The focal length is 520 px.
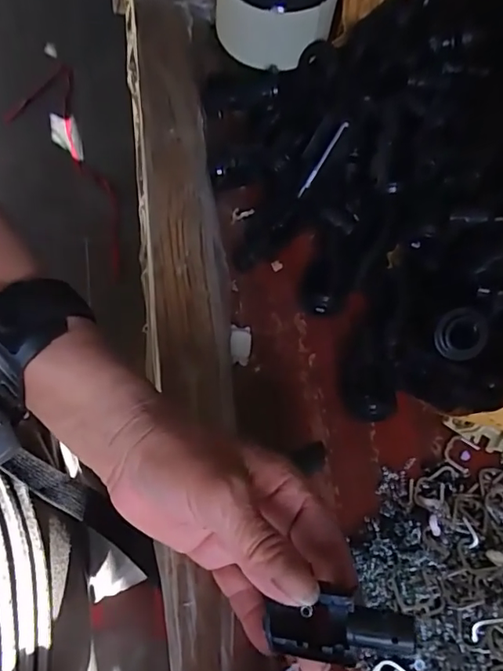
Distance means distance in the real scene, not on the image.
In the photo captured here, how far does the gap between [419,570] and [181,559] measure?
122mm

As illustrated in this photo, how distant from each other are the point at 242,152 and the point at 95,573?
1.030ft

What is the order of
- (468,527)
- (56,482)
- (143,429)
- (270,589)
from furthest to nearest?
(56,482)
(468,527)
(143,429)
(270,589)

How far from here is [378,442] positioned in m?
0.30

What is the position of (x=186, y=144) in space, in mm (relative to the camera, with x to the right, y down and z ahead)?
(-45, -125, 352)

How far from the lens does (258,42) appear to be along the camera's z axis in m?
0.35

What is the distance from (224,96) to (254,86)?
2.2cm

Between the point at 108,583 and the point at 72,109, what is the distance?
1.36 meters

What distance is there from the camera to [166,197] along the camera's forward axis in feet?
1.12

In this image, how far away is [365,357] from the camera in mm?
315

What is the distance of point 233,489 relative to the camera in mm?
194

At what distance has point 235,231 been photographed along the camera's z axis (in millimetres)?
351

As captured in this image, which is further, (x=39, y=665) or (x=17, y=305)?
(x=39, y=665)

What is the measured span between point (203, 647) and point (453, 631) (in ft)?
0.40

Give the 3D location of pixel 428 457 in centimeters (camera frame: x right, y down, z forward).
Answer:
(10.0, 7.1, 30.0)

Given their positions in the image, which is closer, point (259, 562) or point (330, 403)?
point (259, 562)

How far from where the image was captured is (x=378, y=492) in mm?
289

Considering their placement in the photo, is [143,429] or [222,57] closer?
[143,429]

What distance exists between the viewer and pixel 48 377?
0.23 meters

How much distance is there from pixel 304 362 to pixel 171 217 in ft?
0.41

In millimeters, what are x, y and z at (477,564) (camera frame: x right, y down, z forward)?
(116, 120, 271)

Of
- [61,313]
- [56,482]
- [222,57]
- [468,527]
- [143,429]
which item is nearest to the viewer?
[143,429]

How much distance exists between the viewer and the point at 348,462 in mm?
296
